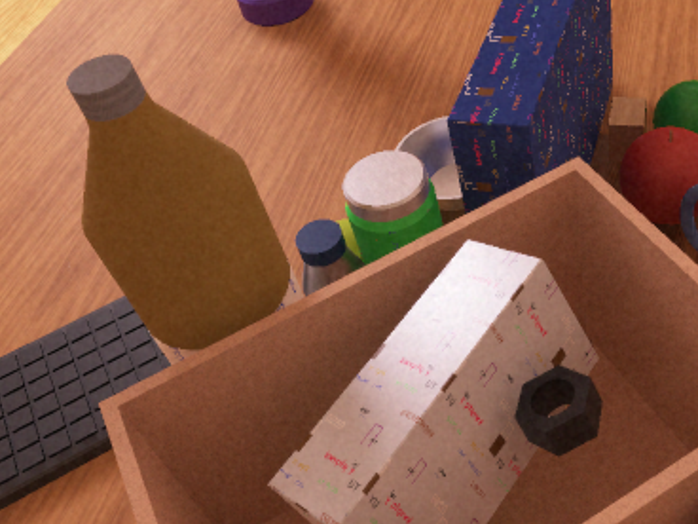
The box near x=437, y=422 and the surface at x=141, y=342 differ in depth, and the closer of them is the box near x=437, y=422.
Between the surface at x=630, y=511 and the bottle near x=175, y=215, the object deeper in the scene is the bottle near x=175, y=215.
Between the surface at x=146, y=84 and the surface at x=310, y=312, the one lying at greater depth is the surface at x=146, y=84.
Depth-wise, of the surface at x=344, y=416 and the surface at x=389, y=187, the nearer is the surface at x=344, y=416.
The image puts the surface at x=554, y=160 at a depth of 60.6cm.
